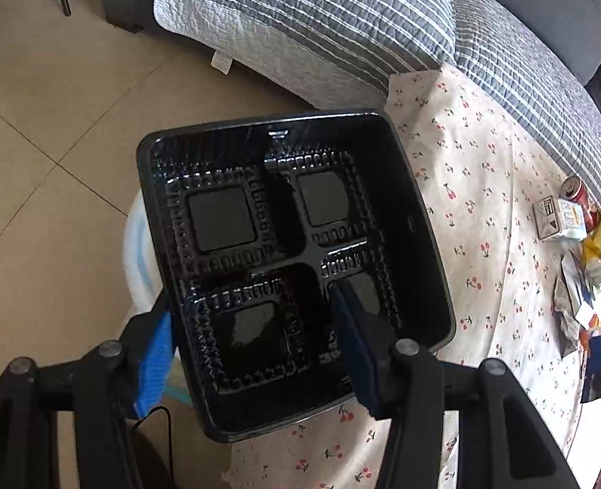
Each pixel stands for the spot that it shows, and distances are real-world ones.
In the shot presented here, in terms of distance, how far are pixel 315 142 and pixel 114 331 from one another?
1.370ft

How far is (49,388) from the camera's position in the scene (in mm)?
57

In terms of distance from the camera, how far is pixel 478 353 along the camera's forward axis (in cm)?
22.3

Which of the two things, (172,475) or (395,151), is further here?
(172,475)

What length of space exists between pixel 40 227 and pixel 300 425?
1.574 ft

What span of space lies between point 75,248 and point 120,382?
45.7 centimetres

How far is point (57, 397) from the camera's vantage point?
56mm

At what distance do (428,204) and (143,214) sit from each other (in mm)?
220

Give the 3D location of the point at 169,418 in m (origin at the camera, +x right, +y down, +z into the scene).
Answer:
(-0.179, 0.262, 0.390)

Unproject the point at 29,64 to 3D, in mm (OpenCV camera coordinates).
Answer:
(-620, -405, 447)

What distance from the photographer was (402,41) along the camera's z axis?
1.189ft

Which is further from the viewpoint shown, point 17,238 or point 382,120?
point 17,238

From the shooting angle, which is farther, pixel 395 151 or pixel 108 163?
pixel 108 163

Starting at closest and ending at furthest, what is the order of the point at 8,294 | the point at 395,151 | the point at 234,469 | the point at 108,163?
1. the point at 395,151
2. the point at 234,469
3. the point at 8,294
4. the point at 108,163

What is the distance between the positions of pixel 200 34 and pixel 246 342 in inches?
22.28

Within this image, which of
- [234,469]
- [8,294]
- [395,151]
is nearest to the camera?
[395,151]

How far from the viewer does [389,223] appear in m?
0.14

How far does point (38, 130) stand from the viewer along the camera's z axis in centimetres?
42.6

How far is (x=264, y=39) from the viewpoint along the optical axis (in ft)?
1.47

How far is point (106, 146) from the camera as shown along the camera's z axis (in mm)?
470

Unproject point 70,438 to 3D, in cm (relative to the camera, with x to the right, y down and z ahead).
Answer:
(-32.6, 31.0, 32.1)

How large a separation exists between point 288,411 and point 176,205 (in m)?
0.09

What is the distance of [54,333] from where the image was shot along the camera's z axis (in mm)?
359
